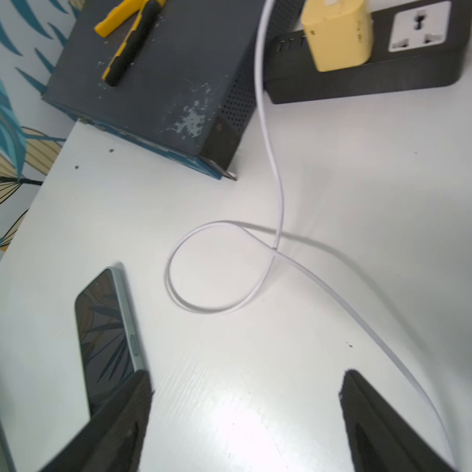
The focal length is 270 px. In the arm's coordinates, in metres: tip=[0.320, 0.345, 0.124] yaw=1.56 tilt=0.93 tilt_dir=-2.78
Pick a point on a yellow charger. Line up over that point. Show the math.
Yellow charger: pixel (335, 22)
Going straight down, the gripper lands at: (315, 366)
Gap right in the picture ≈ 0.049 m
Gap up in the picture ≈ 0.205 m
Picture right, in the arm's axes = (cos(yaw), sin(yaw)) = (cos(1.56), sin(1.56)) = (0.011, 1.000)
Picture up, in the arm's axes = (-sin(yaw), cos(yaw)) = (-1.000, 0.011)
Move = gap right × picture right + gap up × picture up = 0.049 × (0.011, 1.000) + 0.205 × (-1.000, 0.011) = (-0.204, 0.051) m
Goal = tip + move = (0.320, 0.345) + (-0.204, 0.051) = (0.116, 0.396) m
Distance to move = √((-0.204)² + 0.051²) = 0.210 m
Lined up before moving (within 0.02 m)? 0.210 ≥ 0.02, so no
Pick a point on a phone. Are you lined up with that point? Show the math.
Phone: pixel (110, 348)
Going straight down, the gripper lands at: (315, 366)
Gap right in the picture ≈ -0.207 m
Gap up in the picture ≈ 0.009 m
Picture right, in the arm's axes = (cos(yaw), sin(yaw)) = (cos(1.56), sin(1.56)) = (0.011, 1.000)
Picture up, in the arm's axes = (-sin(yaw), cos(yaw)) = (-1.000, 0.011)
Move = gap right × picture right + gap up × picture up = -0.207 × (0.011, 1.000) + 0.009 × (-1.000, 0.011) = (-0.011, -0.207) m
Goal = tip + move = (0.320, 0.345) + (-0.011, -0.207) = (0.309, 0.138) m
Distance to move = √((-0.011)² + (-0.207)²) = 0.207 m
Lined up (within 0.02 m)? 0.207 ≥ 0.02, so no
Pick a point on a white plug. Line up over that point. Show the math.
White plug: pixel (419, 25)
Going straight down, the gripper lands at: (315, 366)
Gap right in the picture ≈ 0.104 m
Gap up in the picture ≈ 0.215 m
Picture right, in the arm's axes = (cos(yaw), sin(yaw)) = (cos(1.56), sin(1.56)) = (0.011, 1.000)
Picture up, in the arm's axes = (-sin(yaw), cos(yaw)) = (-1.000, 0.011)
Move = gap right × picture right + gap up × picture up = 0.104 × (0.011, 1.000) + 0.215 × (-1.000, 0.011) = (-0.214, 0.106) m
Goal = tip + move = (0.320, 0.345) + (-0.214, 0.106) = (0.106, 0.451) m
Distance to move = √((-0.214)² + 0.106²) = 0.239 m
Lined up before moving (within 0.02 m)? 0.239 ≥ 0.02, so no
